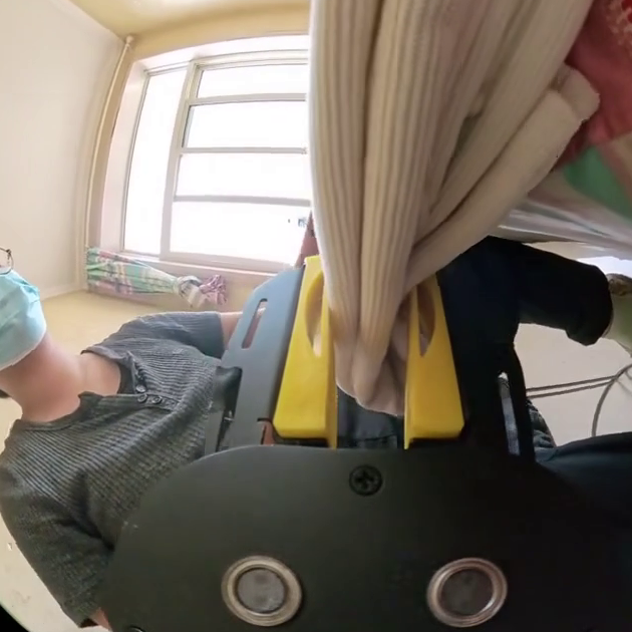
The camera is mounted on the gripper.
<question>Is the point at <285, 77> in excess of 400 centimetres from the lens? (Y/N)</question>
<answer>N</answer>
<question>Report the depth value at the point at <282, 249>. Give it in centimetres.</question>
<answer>I'd say 241.9 centimetres.</answer>
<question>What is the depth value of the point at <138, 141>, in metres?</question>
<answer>2.478 metres, roughly.</answer>
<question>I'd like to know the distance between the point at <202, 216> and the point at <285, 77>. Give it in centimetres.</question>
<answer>152.3 centimetres or so.</answer>
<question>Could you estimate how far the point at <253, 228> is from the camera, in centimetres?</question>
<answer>Its depth is about 244.8 centimetres.</answer>
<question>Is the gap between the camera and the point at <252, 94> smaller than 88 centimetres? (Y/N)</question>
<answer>N</answer>
